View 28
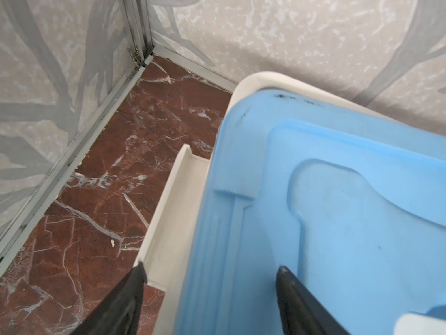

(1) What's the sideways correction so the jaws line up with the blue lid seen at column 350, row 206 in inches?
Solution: right 3 inches
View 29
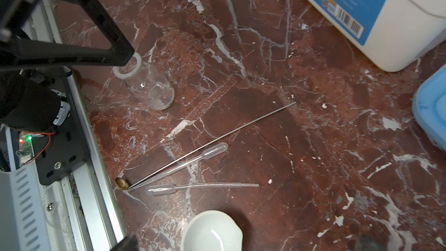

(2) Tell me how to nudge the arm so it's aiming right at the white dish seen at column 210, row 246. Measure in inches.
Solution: left 1 inch; down 5 inches
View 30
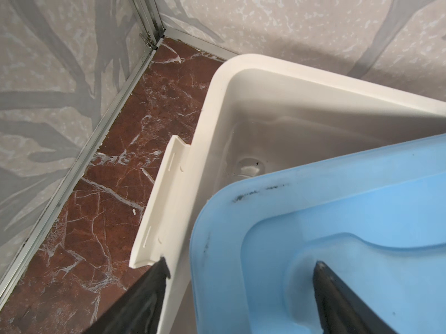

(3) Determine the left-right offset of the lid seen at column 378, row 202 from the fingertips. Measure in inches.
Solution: right 3 inches
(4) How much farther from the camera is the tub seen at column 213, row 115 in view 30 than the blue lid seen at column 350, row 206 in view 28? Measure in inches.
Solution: 1 inch
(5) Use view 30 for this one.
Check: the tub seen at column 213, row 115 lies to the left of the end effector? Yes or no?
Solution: yes
